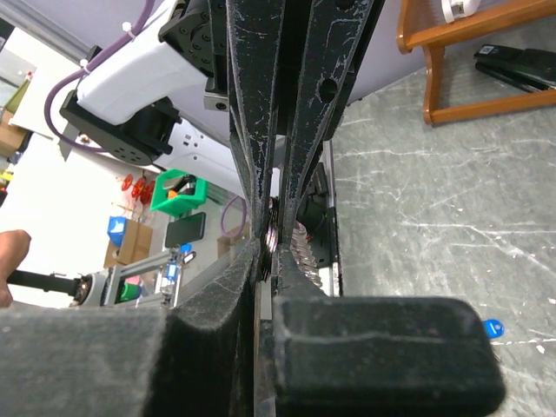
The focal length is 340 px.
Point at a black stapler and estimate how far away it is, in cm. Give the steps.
Pixel: (527, 69)
Edge pixels: (513, 85), (517, 48)
Size in the image = sqrt((517 - 513)^2 + (85 - 48)^2) = 37 px
Real size ≈ 5.5 cm
Depth = focal length * real size / size in the image = 340 * 5.5 / 37 = 50.5 cm
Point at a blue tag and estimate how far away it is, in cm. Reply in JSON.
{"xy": [495, 329], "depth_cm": 43.6}
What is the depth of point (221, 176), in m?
0.510
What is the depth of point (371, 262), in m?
0.582
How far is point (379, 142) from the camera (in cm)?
66.9
